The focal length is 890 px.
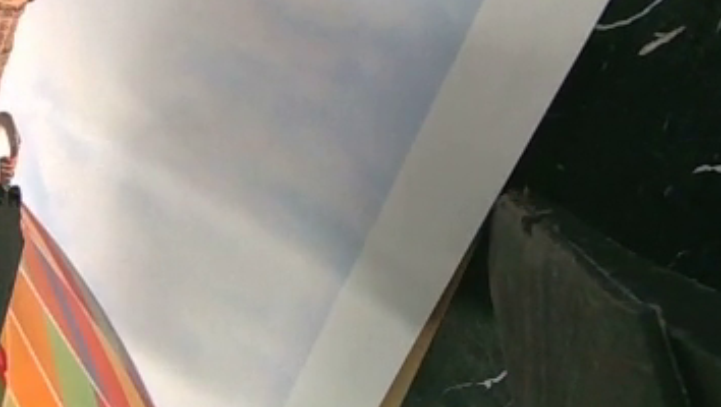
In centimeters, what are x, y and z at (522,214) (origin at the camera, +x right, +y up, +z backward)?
(2.3, -0.1, -13.2)

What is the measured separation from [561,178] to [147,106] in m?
0.083

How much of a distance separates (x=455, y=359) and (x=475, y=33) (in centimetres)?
6.3

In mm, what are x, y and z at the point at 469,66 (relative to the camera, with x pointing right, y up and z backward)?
(18, 23, -146)

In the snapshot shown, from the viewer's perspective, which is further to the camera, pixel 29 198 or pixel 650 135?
pixel 29 198

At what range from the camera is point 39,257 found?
0.208 m

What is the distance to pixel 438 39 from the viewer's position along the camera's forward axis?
5.76 inches

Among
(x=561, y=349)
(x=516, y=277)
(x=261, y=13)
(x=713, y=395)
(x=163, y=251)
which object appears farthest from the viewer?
(x=163, y=251)

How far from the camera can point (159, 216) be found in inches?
7.33

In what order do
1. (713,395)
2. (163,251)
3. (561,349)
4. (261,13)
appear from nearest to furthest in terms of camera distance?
(713,395)
(561,349)
(261,13)
(163,251)

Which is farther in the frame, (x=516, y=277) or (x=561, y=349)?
(x=516, y=277)

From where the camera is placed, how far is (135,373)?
20.7cm

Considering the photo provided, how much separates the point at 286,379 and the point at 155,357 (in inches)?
1.37

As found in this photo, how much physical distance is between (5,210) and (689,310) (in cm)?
10.1

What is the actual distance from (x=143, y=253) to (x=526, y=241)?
0.311 feet

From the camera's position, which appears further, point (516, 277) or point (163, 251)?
point (163, 251)

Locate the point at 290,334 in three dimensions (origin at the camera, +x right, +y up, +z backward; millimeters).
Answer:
(-15, -26, -182)

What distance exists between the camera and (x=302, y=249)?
17.3 cm

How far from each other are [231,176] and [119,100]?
3.0 centimetres

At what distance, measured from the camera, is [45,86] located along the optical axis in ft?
0.618

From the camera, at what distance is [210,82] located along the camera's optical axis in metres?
0.169

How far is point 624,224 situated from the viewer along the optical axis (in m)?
0.148

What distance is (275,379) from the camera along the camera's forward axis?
0.188m
